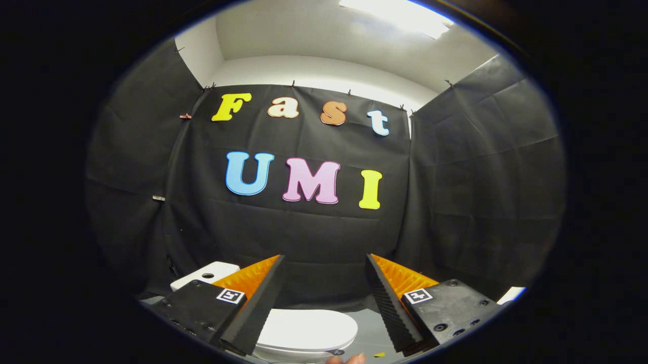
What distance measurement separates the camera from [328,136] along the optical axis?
1107 millimetres

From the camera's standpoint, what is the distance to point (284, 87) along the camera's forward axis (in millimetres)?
1125

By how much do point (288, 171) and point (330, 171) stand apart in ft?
0.875

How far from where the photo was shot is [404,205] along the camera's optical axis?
1144mm

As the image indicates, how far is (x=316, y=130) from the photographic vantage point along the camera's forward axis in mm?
1096

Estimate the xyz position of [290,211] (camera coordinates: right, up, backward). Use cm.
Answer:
(-22.3, -15.5, -95.5)

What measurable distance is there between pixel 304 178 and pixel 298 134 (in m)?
0.360

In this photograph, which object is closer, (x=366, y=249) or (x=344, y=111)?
(x=366, y=249)

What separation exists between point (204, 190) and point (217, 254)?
476 mm

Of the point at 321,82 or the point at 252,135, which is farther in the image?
the point at 321,82

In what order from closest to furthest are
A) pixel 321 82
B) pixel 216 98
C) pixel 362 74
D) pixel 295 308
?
pixel 295 308, pixel 216 98, pixel 321 82, pixel 362 74

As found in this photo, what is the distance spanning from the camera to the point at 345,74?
4.663ft

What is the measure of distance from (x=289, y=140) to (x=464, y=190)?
45.43 inches

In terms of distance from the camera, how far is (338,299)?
0.938m

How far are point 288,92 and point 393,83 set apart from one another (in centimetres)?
139.8

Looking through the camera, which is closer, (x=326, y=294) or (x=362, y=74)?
(x=326, y=294)

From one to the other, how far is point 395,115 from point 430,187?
32.63 inches

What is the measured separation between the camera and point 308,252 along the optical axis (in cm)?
93.6

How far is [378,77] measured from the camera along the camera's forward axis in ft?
5.090

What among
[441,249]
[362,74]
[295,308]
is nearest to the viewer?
[441,249]

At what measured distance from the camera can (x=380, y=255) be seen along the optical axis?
3.435ft

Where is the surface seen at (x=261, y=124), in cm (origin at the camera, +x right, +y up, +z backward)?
(-46.9, 52.3, -102.2)

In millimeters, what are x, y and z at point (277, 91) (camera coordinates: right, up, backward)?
(-426, 923, -1104)
